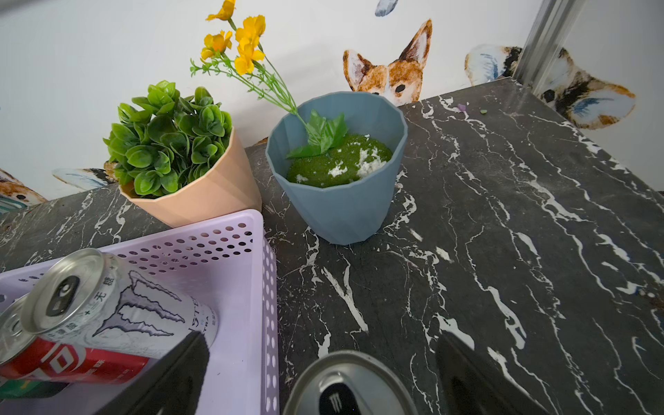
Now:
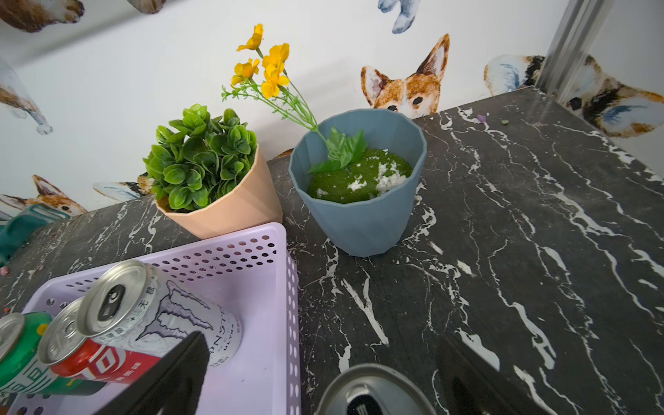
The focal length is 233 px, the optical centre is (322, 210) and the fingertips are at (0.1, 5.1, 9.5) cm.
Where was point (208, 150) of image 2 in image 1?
[178, 131]
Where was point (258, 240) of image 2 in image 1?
[234, 228]
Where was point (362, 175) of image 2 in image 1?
[343, 160]
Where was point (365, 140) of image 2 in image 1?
[346, 124]
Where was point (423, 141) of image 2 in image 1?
[404, 125]
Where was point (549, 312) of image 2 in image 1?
[520, 295]
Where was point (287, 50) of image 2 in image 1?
[263, 23]
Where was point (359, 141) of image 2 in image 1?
[339, 125]
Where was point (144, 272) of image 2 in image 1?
[101, 261]
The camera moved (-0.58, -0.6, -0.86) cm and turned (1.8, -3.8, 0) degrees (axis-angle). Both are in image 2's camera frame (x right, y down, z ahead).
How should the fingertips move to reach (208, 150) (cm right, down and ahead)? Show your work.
Same point in image 1: (178, 131)
Lens distortion: small
Without the rotation = (178, 131) rotated by (-1.8, 3.8, 0) degrees = (200, 142)
Shift in x = 200 - 208 = -8 px, too small to triangulate
Depth by eye ≈ 25.7 cm
Right of the camera ≈ -12.5 cm
Down from the camera ≈ -6.1 cm
Offset = (right, down, depth) - fingertips = (-12.5, -6.1, 25.7) - (0.1, 5.1, 9.5) = (-12.6, -11.2, 16.2) cm
Would closing now pinch that exact spot? no
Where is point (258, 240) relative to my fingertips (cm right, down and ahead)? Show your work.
Same point in image 1: (234, 228)
Lens distortion: small
Without the rotation = (234, 228) rotated by (-1.8, 3.8, 0) degrees = (251, 235)
Shift in x = 251 - 258 = -7 px, too small to triangulate
Depth by eye ≈ 27.6 cm
Right of the camera ≈ -7.6 cm
Down from the camera ≈ 3.4 cm
Offset = (right, down, depth) - fingertips = (-7.6, 3.4, 27.6) - (0.1, 5.1, 9.5) = (-7.7, -1.7, 18.1) cm
Would closing now pinch that exact spot? no
